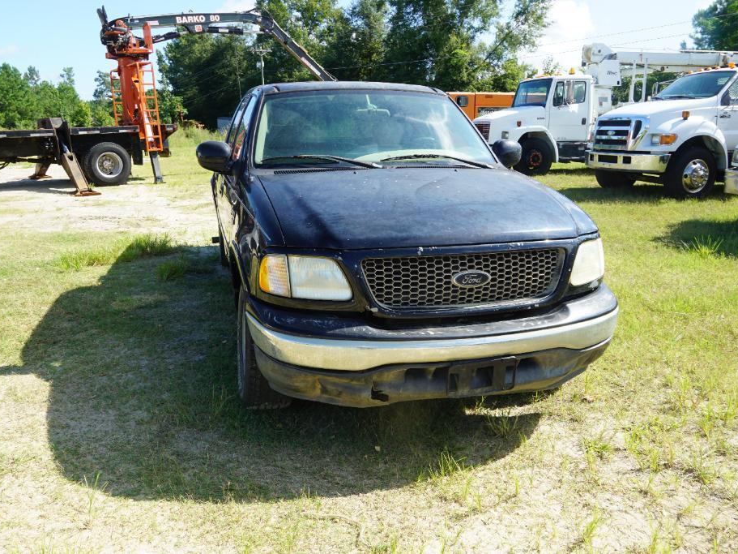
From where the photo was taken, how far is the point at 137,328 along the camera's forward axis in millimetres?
4530

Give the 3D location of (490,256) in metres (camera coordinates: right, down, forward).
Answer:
(0.53, -0.09, 2.64)

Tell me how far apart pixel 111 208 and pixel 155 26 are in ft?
24.9

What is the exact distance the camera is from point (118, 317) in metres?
4.78

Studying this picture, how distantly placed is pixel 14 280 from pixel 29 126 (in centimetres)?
5579

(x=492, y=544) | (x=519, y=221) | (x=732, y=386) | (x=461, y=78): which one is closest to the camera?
(x=492, y=544)

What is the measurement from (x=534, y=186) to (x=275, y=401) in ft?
5.84

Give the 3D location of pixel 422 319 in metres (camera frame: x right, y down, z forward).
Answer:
(0.23, 0.18, 2.58)

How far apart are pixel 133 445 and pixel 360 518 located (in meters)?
1.23

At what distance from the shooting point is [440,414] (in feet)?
10.6

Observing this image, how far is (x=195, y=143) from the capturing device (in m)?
33.2

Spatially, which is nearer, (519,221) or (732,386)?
(519,221)

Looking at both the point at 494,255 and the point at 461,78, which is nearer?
the point at 494,255

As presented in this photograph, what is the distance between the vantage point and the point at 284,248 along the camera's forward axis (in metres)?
2.58

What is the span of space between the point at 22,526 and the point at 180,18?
16611 mm

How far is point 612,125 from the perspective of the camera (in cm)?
1155

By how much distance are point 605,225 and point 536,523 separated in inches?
259

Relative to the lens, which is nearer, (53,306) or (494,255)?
(494,255)

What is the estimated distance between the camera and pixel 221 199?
4.83m

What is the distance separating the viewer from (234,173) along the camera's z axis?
146 inches

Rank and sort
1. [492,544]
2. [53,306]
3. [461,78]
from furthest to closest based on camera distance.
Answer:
[461,78] > [53,306] > [492,544]

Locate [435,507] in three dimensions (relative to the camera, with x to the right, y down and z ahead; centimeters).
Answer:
(27, 94, 248)

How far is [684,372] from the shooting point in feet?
12.1
